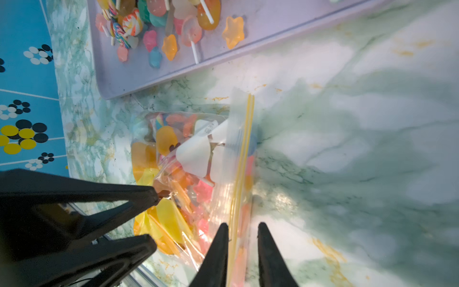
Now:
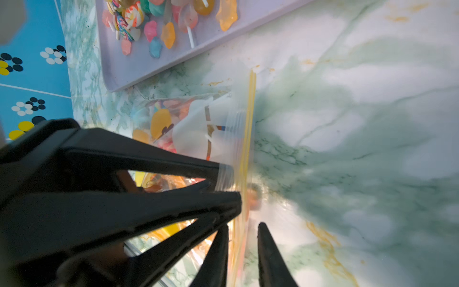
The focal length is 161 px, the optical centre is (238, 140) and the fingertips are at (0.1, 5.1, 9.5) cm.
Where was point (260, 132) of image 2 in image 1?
[267, 150]
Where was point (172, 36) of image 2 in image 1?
[174, 49]
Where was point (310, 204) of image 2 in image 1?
[317, 222]
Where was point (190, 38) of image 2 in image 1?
[194, 53]
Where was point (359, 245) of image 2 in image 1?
[364, 262]
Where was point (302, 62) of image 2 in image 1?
[309, 85]
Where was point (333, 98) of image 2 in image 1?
[340, 123]
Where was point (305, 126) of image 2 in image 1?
[312, 147]
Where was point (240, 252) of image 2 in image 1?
[241, 268]
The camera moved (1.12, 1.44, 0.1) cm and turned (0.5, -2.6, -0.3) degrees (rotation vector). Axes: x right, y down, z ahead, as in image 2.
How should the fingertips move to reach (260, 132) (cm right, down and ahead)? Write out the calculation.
Same point in image 1: (267, 150)
Lens distortion: small
Corrected for the turn = (267, 150) rotated by (-0.5, 2.6, 0.3) degrees = (275, 152)
Disparity in y = 152 - 132 = 20 px
Pixels from centre = 152 - 140 = 12 px
Depth = (focal length · move down - pixels from centre · move ahead) / disparity = (161 · 1.44 - 12 · 0.1) / 20 = (231.84 - 1.2) / 20 = 230.64 / 20 = 11.5 cm
Right of the camera = (x - centre x) · depth / focal length = (260 - 238) · 11.5 / 161 = 1.6 cm
Down from the camera = (y - centre y) · depth / focal length = (132 - 140) · 11.5 / 161 = -0.6 cm
From the fingertips = (right, down, depth) - fingertips = (1.6, -0.6, 11.5) - (0.1, 5.1, 9.5) = (1.5, -5.7, 2.0) cm
If I closed now, would that point be between the fingertips? no
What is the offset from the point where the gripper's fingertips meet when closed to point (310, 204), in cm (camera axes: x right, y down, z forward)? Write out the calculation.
Same point in image 1: (317, 222)
Lens distortion: small
Corrected for the turn = (317, 222) rotated by (-0.5, 2.6, 0.3) degrees = (326, 226)
Disparity in y = 226 - 204 = 22 px
Pixels from centre = 226 - 140 = 86 px
Depth = (focal length · move down - pixels from centre · move ahead) / disparity = (161 · 1.44 - 86 · 0.1) / 22 = (231.84 - 8.6) / 22 = 223.24 / 22 = 10.1 cm
Right of the camera ≈ 4.5 cm
Down from the camera ≈ 3.8 cm
From the fingertips = (right, down, depth) - fingertips = (4.5, 3.8, 10.1) - (0.1, 5.1, 9.5) = (4.4, -1.3, 0.6) cm
If I closed now, would that point be between the fingertips? maybe
